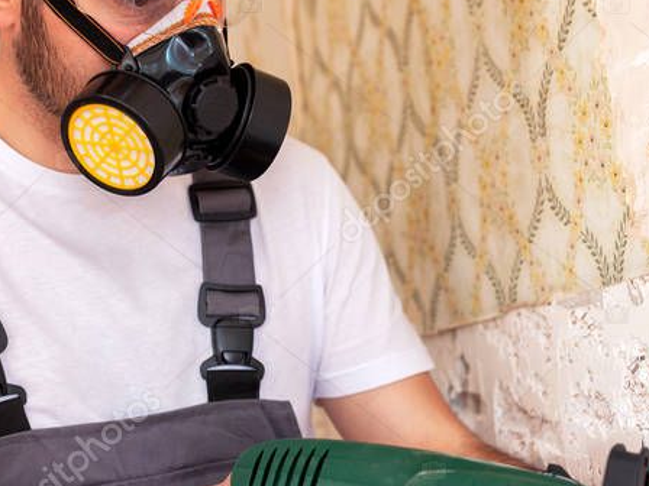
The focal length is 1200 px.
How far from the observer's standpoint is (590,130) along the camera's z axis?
4.27 feet

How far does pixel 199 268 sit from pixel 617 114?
508 mm

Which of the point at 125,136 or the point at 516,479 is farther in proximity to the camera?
the point at 125,136

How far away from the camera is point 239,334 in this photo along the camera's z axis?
134 centimetres

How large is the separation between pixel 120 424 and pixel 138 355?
0.11 meters

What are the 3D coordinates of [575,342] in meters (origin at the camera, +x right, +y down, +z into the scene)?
(0.29, 0.11, 1.35)

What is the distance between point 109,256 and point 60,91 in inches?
7.6

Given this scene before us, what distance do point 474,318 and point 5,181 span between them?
2.15 ft

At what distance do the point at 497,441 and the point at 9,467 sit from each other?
2.16 ft

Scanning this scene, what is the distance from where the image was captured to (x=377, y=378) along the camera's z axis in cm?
144

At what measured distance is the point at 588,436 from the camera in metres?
1.34

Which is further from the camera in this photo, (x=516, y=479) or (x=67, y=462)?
(x=67, y=462)

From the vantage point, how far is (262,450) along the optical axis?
1055mm

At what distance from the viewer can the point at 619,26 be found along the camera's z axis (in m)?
1.24

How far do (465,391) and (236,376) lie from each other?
46cm

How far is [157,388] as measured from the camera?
4.38 ft

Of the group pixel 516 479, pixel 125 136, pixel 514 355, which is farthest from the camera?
pixel 514 355

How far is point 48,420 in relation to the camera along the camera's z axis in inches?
49.8

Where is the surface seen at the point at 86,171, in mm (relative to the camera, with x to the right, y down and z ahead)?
(-242, -73, 1229)

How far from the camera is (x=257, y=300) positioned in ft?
4.47

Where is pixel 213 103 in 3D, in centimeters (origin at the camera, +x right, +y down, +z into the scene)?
(-12, -15, 126)

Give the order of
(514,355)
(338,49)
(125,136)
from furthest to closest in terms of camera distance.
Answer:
(338,49)
(514,355)
(125,136)

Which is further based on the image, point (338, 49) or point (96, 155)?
point (338, 49)
